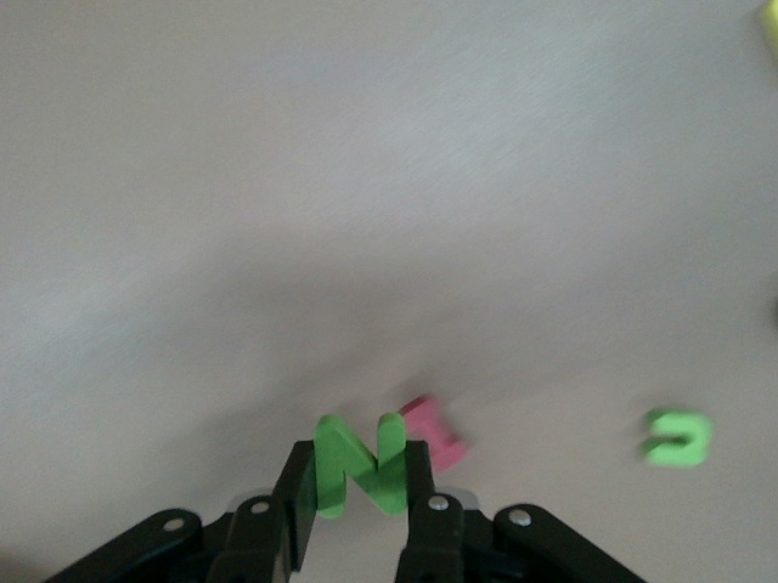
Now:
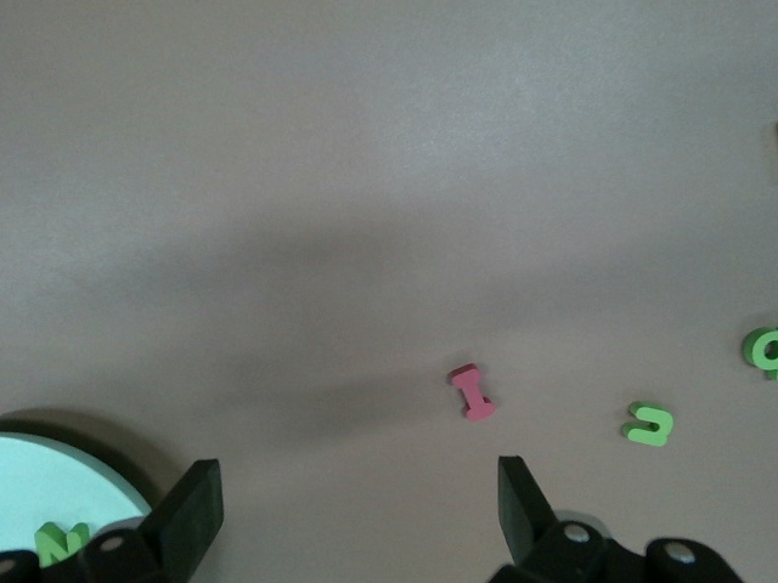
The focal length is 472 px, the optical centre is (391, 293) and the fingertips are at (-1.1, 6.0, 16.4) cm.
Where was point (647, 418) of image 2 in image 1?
[672, 430]
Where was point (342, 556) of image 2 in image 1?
out of view
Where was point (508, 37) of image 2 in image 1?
out of view
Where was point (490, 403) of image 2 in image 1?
[461, 442]
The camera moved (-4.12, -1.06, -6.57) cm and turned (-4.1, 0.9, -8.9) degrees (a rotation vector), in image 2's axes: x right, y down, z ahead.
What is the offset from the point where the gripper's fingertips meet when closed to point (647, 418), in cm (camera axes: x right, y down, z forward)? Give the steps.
In image 1: (672, 430)
Lens distortion: small
Corrected for the turn = (672, 430) rotated by (4.1, -0.9, 8.9) degrees = (635, 433)
Parallax in y = 433 - 418 = 15 px
Pixels from centre = 433 - 293 = 140 px
Depth = (focal length × move down - pixels from centre × move ahead) / parallax = (472 × (-1.06) - 140 × (-6.57)) / 15 = (-500.32 - (-919.8)) / 15 = 419.48 / 15 = 28.0 cm
Right of the camera ≈ 15.4 cm
Down from the camera ≈ 7.5 cm
From the fingertips = (right, down, depth) - fingertips = (15.4, 7.5, 28.0) - (-1.1, 6.0, 16.4) = (16.5, 1.5, 11.6) cm
Between the fingers? no
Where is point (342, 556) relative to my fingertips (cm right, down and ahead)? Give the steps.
In image 1: out of view, so can't triangulate
Depth by eye ≈ 31.4 cm
Right of the camera ≈ -3.3 cm
Down from the camera ≈ 17.7 cm
From the fingertips = (right, down, depth) - fingertips = (-3.3, 17.7, 31.4) - (-1.1, 6.0, 16.4) = (-2.2, 11.7, 15.0) cm
Between the fingers? no
